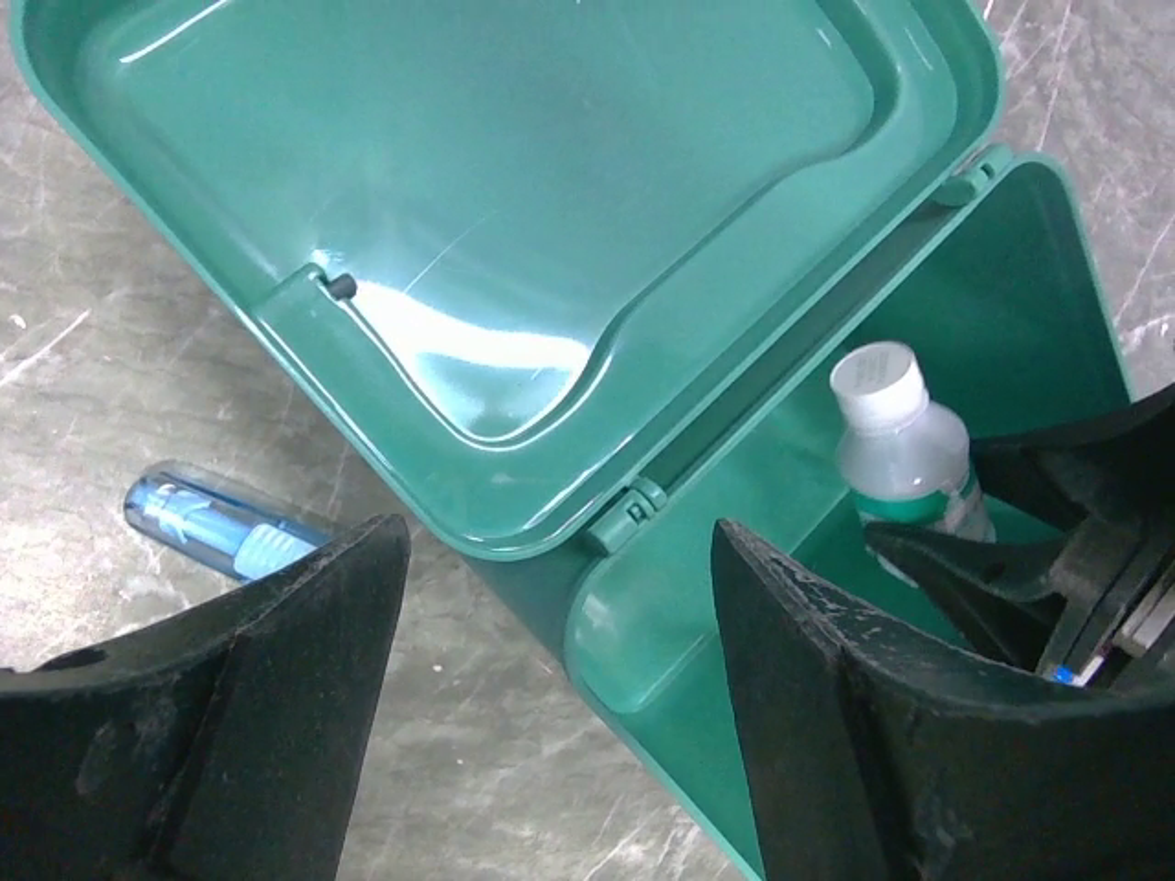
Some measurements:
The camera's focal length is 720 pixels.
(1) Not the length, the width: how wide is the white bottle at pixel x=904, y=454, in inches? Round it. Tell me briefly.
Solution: Width-wise, the white bottle at pixel x=904, y=454 comes in at 2 inches.
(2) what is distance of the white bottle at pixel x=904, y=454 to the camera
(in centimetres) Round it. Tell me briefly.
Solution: The white bottle at pixel x=904, y=454 appears at a camera distance of 25 centimetres.
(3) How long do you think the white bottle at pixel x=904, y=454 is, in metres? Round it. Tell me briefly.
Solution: The length of the white bottle at pixel x=904, y=454 is about 0.07 metres.
